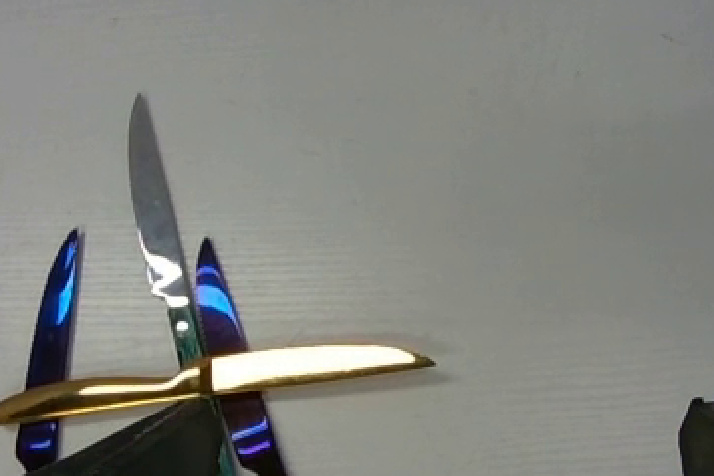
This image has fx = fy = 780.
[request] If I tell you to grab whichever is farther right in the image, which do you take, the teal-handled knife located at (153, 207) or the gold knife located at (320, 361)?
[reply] the gold knife
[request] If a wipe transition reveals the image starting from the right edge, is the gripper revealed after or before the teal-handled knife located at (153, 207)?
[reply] before
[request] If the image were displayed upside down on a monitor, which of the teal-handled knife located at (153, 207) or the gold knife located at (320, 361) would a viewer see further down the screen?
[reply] the teal-handled knife
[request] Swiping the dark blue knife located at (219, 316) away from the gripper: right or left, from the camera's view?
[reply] left
